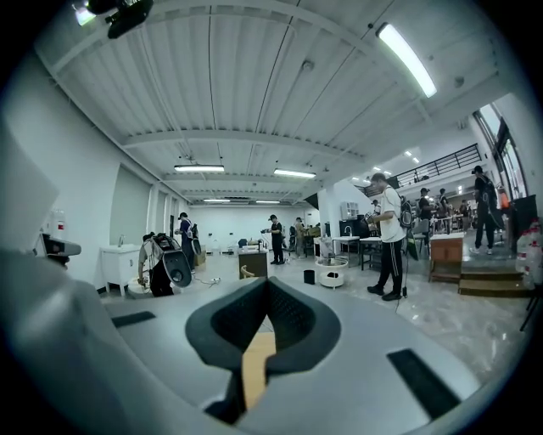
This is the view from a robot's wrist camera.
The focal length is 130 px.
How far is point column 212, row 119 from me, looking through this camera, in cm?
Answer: 162.3
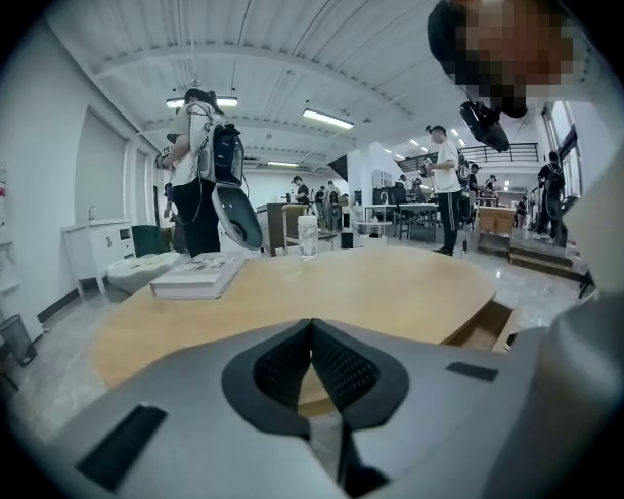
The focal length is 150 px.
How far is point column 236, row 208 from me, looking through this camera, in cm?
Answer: 86.2
